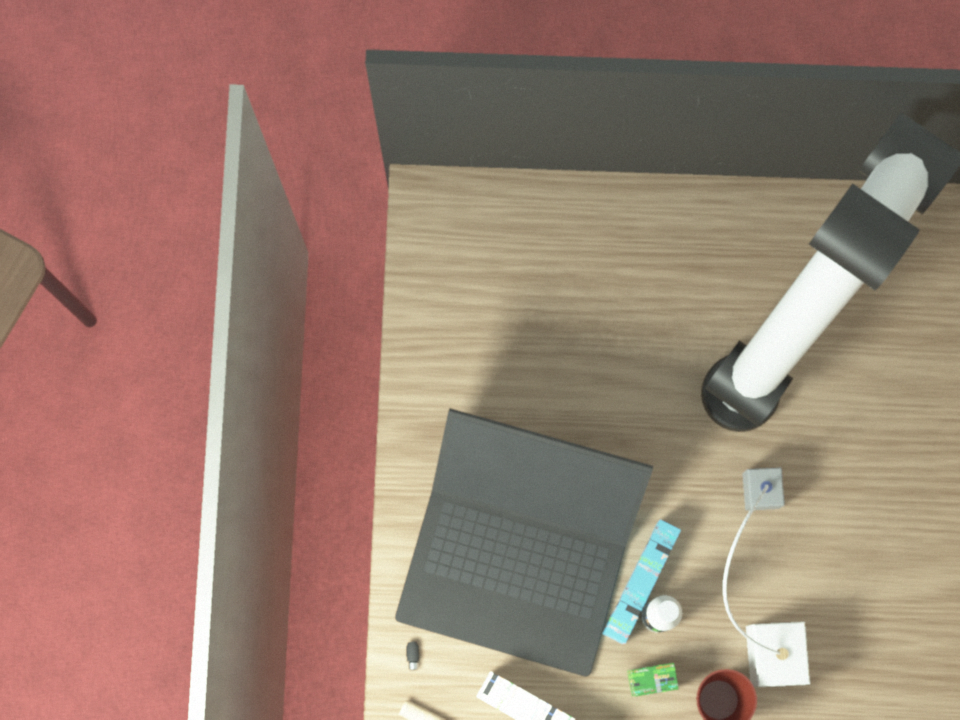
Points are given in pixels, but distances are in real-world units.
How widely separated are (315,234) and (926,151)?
62.07 inches

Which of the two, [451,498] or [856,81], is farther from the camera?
[451,498]

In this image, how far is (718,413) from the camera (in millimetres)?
2763

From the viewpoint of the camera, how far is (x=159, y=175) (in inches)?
141.16

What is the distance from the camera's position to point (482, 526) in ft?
9.03

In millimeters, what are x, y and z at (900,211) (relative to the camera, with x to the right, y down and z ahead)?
(516, -182, 2196)

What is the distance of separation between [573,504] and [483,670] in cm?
28.9

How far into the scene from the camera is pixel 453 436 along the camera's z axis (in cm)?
266.1

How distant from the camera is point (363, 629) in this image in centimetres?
341.8

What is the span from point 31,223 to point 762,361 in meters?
1.68

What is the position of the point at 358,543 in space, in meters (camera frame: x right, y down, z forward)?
(-0.234, 0.354, 3.449)

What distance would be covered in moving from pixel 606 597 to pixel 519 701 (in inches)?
8.57

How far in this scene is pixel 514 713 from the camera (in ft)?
8.64

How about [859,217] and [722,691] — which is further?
[722,691]

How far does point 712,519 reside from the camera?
2.77 meters

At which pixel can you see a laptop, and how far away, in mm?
(521, 542), 2749 mm

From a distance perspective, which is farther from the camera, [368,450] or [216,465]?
[368,450]

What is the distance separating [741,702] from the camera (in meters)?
2.69
